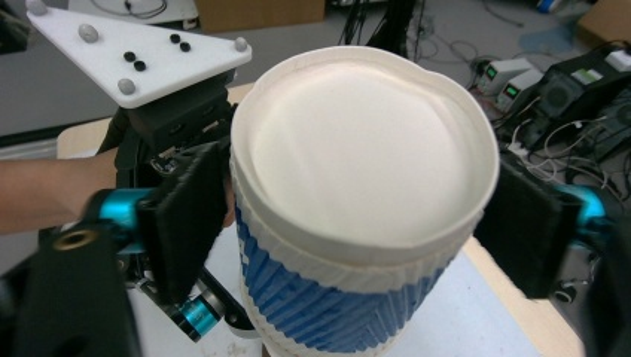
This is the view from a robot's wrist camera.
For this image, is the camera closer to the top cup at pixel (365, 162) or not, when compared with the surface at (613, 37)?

yes

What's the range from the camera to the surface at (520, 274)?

The distance from the camera to the surface at (520, 274) is 8.2cm.

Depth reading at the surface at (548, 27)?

The z-distance from the camera to the surface at (548, 27) is 212.0cm.

